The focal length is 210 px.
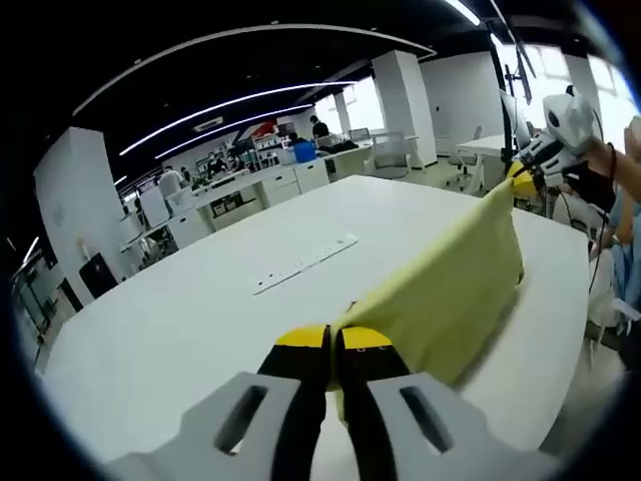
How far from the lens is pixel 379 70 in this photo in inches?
133.65

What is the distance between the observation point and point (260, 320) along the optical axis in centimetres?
37.2

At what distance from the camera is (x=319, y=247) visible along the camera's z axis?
0.57 m

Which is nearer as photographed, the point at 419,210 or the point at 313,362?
the point at 313,362

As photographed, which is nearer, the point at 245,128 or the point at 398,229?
the point at 398,229

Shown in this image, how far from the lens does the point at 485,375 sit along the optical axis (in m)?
0.17

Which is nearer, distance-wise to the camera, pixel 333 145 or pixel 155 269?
pixel 155 269

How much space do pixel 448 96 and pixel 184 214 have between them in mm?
5239

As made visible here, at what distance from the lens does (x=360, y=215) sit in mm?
693

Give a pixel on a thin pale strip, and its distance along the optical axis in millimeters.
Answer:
[305, 266], 510 millimeters

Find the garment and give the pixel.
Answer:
(456, 291)

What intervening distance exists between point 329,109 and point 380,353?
23.005 feet

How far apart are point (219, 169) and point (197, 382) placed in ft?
19.45

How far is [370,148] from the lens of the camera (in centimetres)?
293.7

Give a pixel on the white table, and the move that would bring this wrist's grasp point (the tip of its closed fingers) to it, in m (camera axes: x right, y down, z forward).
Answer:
[200,311], offset (-0.312, 0.132, 0.297)

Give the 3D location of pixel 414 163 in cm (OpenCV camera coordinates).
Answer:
(157.6, -135.1, 359.0)

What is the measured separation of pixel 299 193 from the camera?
2.43 meters

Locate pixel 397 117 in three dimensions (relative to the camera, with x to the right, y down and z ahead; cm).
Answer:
(139.6, -245.9, 376.0)

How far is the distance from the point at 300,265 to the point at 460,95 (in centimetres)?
494.4

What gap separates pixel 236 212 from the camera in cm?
420.3
